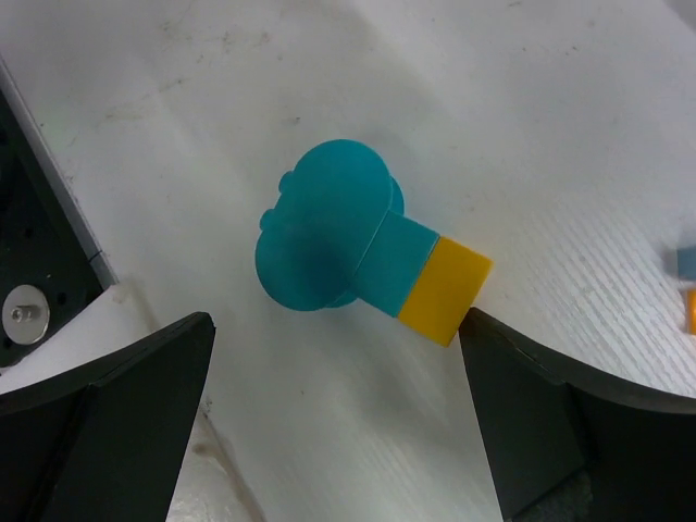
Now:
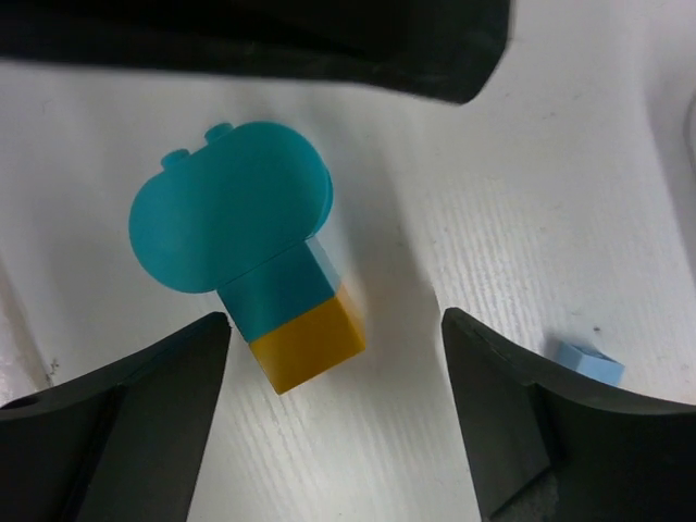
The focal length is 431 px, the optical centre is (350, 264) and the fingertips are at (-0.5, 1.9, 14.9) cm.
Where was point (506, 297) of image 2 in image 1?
[597, 225]
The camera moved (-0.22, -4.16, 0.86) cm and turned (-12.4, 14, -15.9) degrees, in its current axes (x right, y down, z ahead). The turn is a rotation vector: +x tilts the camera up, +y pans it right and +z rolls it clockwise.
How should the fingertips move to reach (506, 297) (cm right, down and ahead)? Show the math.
In image 1: (597, 225)
Lens distortion: small
Corrected for the turn = (597, 225) rotated by (12.4, -14, 15.9) degrees = (491, 189)
Disparity in y = 189 − 297 = -108 px
Pixels from centre = 189 − 264 = -75 px
Depth = (focal length × move down − pixels from centre × move ahead) / disparity = (431 × (-4.16) − (-75) × 0.86) / (-108) = (-1792.96 − (-64.5)) / (-108) = -1728.46 / (-108) = 16.0 cm
Right of the camera = (x − centre x) × depth / focal length = (506 − 350) × 16.0 / 431 = 5.8 cm
Down from the camera = (y − centre y) × depth / focal length = (297 − 264) × 16.0 / 431 = 1.2 cm
From the fingertips = (right, down, depth) − fingertips = (5.8, 1.2, 16.0) − (-0.5, 1.9, 14.9) = (6.3, -0.7, 1.1) cm
Is that point where the fingertips would close? no
